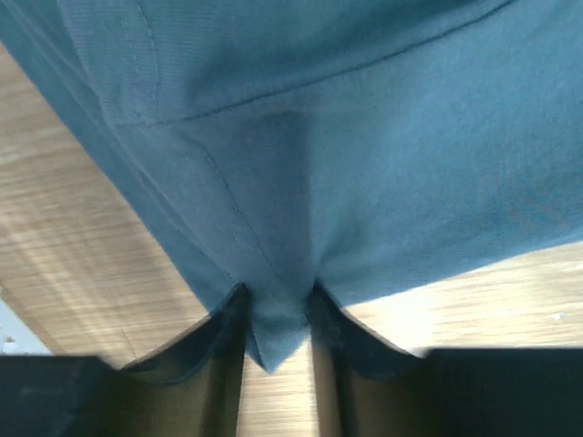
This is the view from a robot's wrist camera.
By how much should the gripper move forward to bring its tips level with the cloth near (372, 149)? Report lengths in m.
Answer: Approx. 0.007 m.
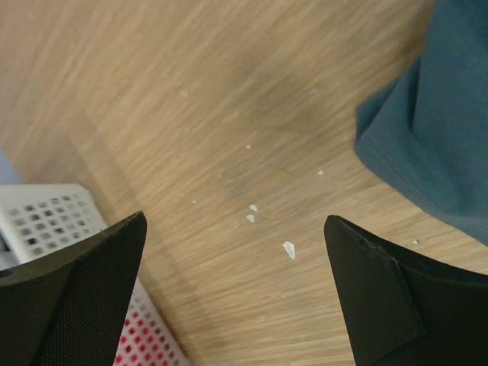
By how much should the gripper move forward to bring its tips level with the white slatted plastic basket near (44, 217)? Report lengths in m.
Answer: Approx. 0.080 m.
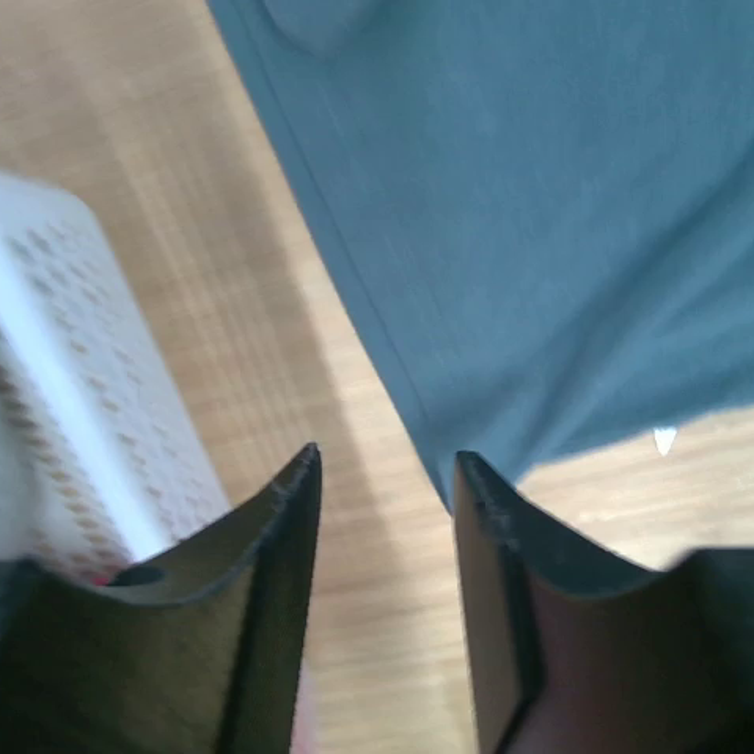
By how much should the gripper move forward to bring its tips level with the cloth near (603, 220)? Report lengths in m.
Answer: Approx. 0.112 m.
